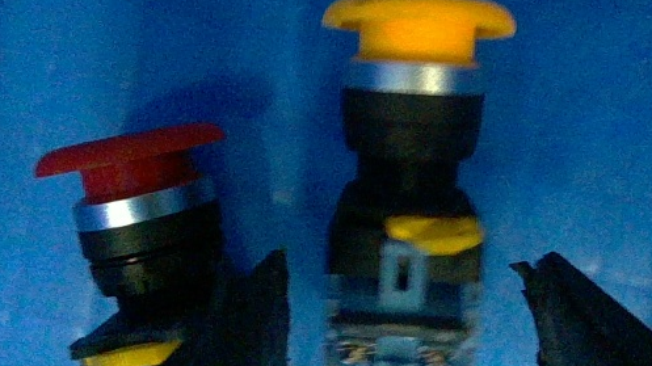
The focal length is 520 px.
In which direction, leftward or rightward from the camera, would a sideways sweep of the red button near (137, 210) bring it into contact with the yellow button near (404, 210)? Format: JSON -> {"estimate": "rightward"}
If I flick the red button near (137, 210) sideways toward whichever left-or-right border of the image is closest, does it go left or right? Format: JSON -> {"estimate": "left"}
